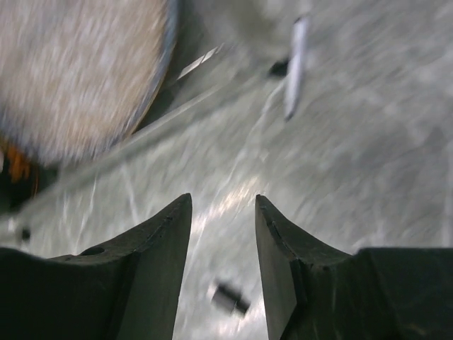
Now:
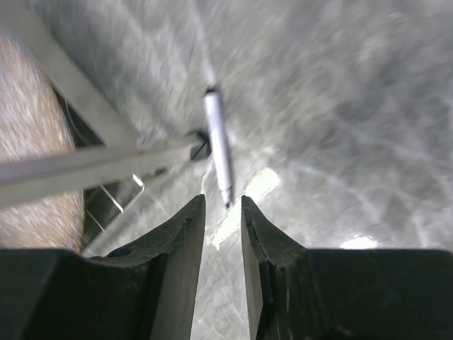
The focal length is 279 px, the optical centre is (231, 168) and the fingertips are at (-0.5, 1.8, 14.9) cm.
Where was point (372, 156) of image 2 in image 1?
[426, 94]
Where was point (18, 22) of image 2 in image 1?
out of view
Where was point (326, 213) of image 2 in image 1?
[375, 137]
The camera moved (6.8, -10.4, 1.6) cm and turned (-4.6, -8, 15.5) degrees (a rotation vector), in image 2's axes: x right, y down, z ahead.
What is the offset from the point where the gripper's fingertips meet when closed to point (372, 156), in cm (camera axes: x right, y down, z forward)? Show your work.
Same point in image 1: (426, 94)
Lens distortion: small
Without the rotation = (426, 94) rotated by (4.6, 8, -15.5) degrees = (463, -4)
Parallax in y = -4 - 156 = -160 px
Pixels from centre = -4 - 168 = -172 px
Depth = (focal length × move down - pixels from centre × move ahead) / parallax = (279 × (-10.4) - (-172) × 1.6) / (-160) = (-2901.6 - (-275.2)) / (-160) = -2626.4 / (-160) = 16.4 cm
Right of the camera = (x - centre x) × depth / focal length = (372 - 231) × 16.4 / 279 = 8.3 cm
Down from the camera = (y - centre y) × depth / focal length = (156 - 168) × 16.4 / 279 = -0.7 cm
From the fingertips = (right, down, depth) - fingertips = (8.3, -0.7, 16.4) - (-0.5, 1.8, 14.9) = (8.8, -2.5, 1.5) cm
Between the fingers? no
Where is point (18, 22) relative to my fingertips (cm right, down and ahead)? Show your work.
Same point in image 1: out of view, so can't triangulate
Depth ≈ 19.6 cm
Right of the camera ≈ -15.1 cm
Down from the camera ≈ -10.4 cm
From the fingertips = (right, down, depth) - fingertips = (-15.1, -10.4, 19.6) - (-0.5, 1.8, 14.9) = (-14.6, -12.2, 4.7) cm
Between the fingers? no
